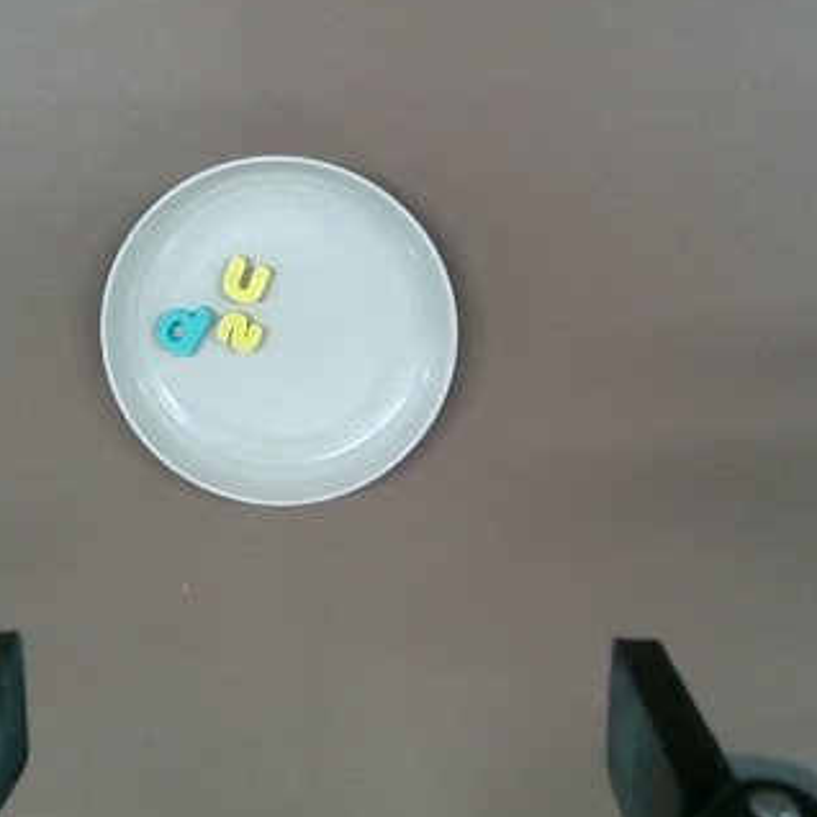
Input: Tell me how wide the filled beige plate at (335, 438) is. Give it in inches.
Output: 7.8
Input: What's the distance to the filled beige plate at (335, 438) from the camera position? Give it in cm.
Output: 58.2
